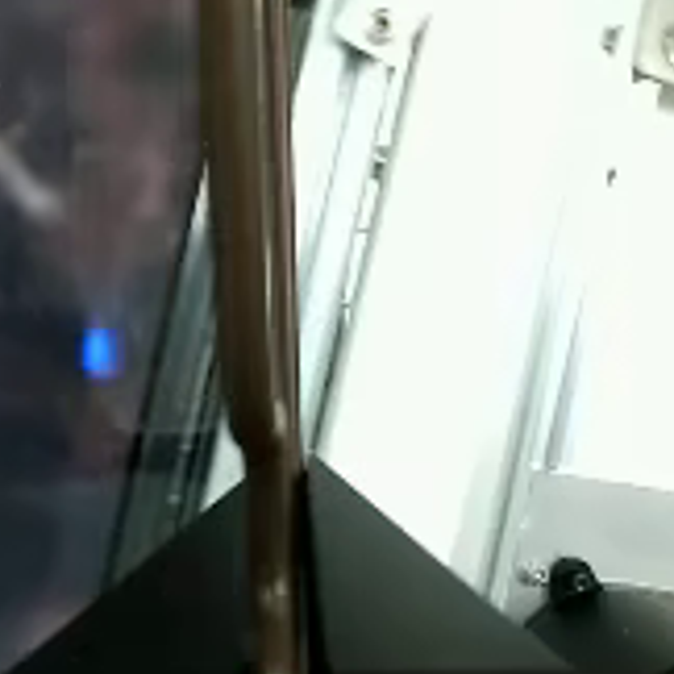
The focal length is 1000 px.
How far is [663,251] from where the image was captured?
41.2 cm

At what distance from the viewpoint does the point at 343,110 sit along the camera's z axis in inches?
14.48

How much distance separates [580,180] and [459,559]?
156mm

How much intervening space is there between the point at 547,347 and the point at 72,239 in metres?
0.186

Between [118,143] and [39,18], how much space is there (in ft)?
0.161

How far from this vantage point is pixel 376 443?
373mm

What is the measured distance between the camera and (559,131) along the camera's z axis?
399 mm

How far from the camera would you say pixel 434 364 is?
1.251ft

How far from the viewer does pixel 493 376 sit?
0.390 meters

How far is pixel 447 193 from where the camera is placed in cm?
38.5

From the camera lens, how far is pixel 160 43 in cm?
35.0

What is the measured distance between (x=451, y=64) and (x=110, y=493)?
0.204 metres

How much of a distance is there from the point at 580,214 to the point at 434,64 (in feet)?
0.272

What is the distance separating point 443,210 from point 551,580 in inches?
5.80

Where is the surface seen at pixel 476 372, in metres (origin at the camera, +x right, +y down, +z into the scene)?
(0.053, 0.014, 0.388)

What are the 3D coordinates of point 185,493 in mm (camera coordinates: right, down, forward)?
(-55, 57, 362)

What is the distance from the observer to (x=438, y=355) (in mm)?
382

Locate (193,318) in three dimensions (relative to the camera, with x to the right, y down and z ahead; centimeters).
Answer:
(-5.2, -0.7, 35.8)
